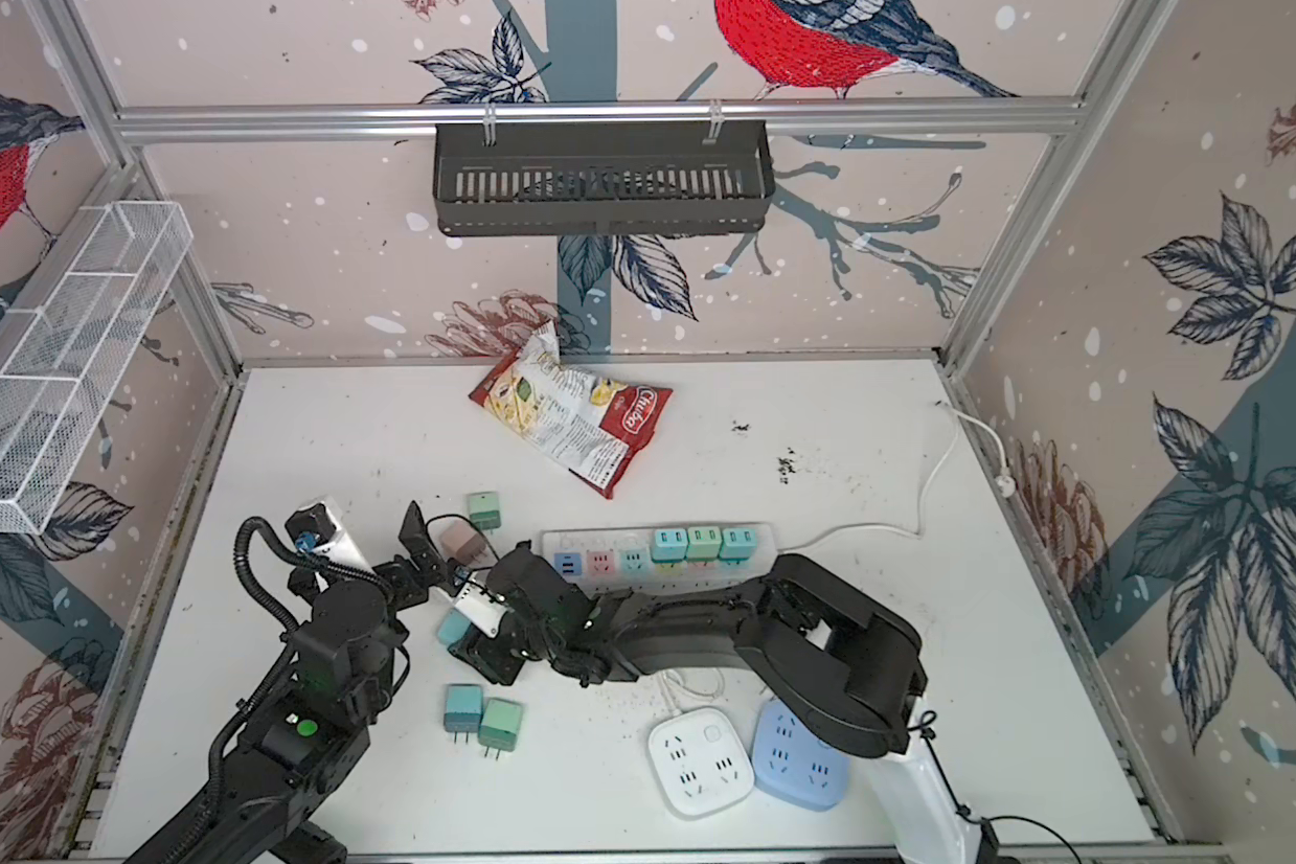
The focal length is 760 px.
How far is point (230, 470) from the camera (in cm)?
111.8
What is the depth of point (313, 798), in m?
0.585
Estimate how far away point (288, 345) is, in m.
1.260
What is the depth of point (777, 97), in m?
0.956
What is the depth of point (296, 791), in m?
0.555
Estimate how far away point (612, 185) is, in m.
1.068
